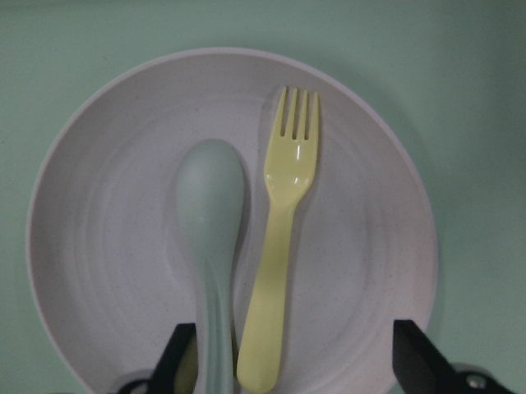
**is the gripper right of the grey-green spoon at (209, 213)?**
Yes

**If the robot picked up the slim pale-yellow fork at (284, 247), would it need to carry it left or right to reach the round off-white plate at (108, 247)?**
left

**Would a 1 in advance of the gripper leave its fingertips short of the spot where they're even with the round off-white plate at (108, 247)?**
Yes

